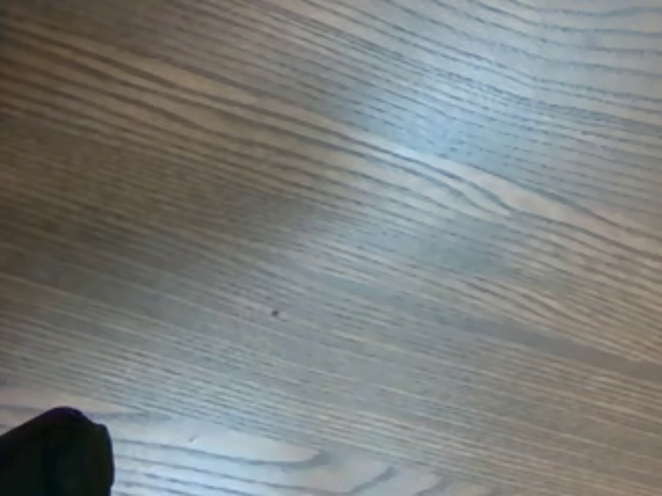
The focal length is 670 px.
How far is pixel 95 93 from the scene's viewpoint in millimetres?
303

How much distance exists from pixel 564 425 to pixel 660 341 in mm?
70

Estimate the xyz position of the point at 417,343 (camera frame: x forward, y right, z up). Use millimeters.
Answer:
(339, 45, -48)

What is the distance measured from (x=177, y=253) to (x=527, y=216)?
6.71 inches

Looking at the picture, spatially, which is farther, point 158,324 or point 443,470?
point 443,470

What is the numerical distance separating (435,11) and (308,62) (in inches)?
2.50

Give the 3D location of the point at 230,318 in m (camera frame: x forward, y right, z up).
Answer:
(0.330, -0.046, -0.033)

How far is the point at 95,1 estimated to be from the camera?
29.4 centimetres

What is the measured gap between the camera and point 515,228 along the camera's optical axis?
0.328 metres

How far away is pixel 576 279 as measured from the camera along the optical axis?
33.6 centimetres

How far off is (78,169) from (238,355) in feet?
0.370

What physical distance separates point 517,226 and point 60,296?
21.9cm

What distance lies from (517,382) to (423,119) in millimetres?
148

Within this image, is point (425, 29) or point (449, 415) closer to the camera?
point (425, 29)

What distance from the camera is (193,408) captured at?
0.340 m

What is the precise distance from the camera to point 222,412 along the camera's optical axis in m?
0.342

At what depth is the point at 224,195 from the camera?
1.037 feet

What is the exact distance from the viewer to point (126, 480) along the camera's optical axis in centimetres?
34.8

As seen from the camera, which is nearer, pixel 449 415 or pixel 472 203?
pixel 472 203

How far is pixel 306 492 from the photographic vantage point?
0.356 metres

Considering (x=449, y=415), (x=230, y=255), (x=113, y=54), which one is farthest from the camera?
(x=449, y=415)

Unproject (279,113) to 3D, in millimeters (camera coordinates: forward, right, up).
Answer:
(308, -22, 62)

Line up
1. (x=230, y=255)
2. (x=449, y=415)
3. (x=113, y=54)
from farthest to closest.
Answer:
(x=449, y=415), (x=230, y=255), (x=113, y=54)
